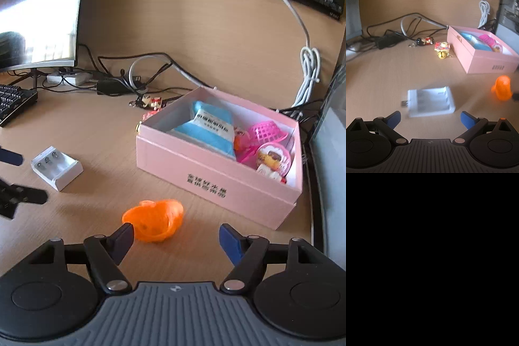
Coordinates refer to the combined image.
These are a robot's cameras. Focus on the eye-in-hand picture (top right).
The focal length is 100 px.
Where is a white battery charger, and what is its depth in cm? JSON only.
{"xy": [430, 102], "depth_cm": 17.3}
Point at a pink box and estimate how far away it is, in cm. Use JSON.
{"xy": [480, 60], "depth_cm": 20.5}
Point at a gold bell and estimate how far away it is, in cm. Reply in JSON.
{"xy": [441, 52], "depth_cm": 27.2}
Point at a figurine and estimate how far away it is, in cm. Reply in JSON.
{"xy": [425, 40], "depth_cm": 31.5}
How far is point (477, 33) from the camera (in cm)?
33.4
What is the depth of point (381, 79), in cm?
22.6
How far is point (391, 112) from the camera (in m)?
0.171
